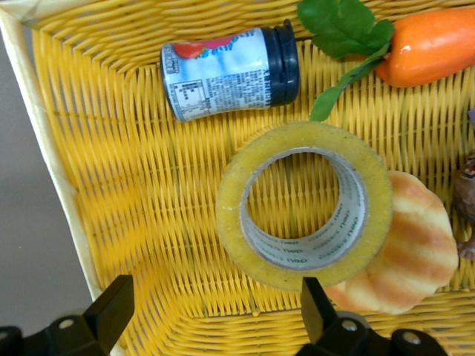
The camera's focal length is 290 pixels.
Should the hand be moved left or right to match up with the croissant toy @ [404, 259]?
right
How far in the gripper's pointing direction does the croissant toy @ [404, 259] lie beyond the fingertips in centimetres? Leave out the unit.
4.4
